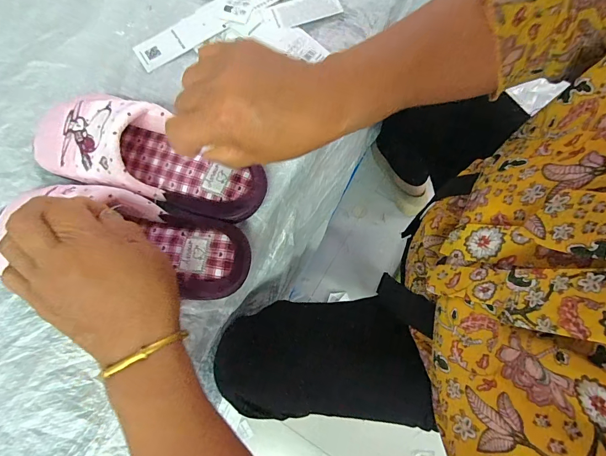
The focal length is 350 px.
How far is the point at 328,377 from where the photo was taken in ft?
1.393

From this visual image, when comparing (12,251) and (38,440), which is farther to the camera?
(38,440)

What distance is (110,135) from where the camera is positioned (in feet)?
0.996

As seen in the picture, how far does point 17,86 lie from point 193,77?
29.3 centimetres

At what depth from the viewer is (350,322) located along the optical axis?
1.508 feet

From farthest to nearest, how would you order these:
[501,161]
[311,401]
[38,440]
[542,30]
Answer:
[311,401]
[38,440]
[501,161]
[542,30]

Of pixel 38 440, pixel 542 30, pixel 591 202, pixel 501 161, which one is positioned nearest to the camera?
pixel 591 202

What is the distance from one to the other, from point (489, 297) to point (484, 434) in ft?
0.264

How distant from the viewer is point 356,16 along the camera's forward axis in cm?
42.1

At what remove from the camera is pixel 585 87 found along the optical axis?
0.216 metres

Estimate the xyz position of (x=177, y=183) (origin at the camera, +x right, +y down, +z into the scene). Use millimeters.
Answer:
(-123, -44, 348)

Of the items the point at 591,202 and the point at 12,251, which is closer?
the point at 591,202

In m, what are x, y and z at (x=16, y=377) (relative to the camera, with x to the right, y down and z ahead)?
(-0.260, 0.136, 0.323)

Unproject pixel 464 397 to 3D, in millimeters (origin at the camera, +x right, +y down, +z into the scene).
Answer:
(99, 104, 210)

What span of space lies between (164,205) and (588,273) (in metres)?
0.328

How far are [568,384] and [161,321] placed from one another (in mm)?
237

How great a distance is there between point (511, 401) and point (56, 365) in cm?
37.0

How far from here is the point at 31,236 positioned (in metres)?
0.236

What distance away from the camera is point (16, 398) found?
31.7 cm

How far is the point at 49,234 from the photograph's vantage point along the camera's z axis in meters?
0.237

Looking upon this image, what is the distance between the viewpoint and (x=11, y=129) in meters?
0.396

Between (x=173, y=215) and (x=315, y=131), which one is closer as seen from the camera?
(x=315, y=131)

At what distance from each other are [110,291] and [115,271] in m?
0.014
